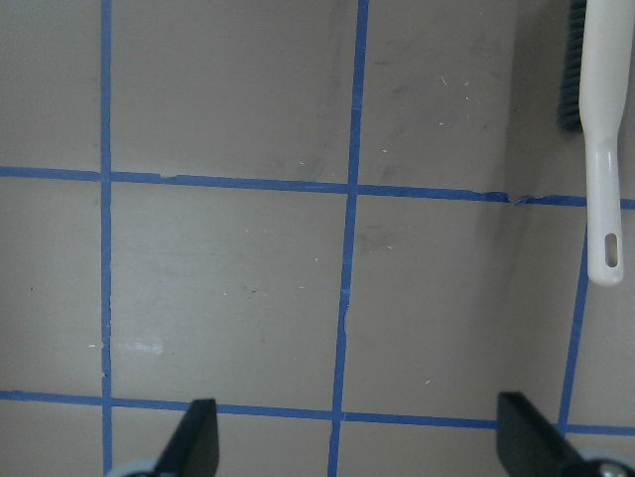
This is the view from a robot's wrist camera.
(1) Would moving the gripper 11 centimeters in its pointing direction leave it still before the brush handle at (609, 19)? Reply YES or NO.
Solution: YES
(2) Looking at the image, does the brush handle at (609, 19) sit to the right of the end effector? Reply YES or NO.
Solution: YES
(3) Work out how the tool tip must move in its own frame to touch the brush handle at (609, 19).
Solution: right by 22.5 centimeters, up by 21.6 centimeters and forward by 24.2 centimeters
